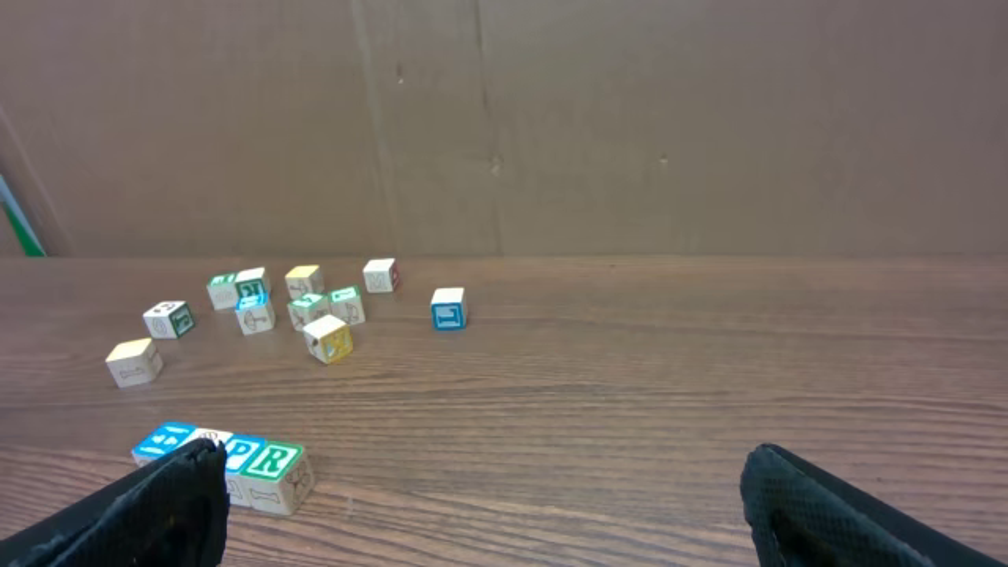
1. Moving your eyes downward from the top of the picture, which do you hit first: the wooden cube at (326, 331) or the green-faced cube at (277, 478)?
The wooden cube
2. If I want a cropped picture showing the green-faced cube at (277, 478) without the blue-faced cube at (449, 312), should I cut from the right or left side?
Right
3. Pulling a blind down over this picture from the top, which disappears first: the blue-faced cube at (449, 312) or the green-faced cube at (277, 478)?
The blue-faced cube
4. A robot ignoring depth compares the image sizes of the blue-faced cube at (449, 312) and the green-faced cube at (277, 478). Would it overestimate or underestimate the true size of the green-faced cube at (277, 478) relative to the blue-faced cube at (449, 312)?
Overestimate
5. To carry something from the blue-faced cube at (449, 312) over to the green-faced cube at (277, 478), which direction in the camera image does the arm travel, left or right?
Left
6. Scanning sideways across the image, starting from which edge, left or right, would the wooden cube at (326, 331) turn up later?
Right
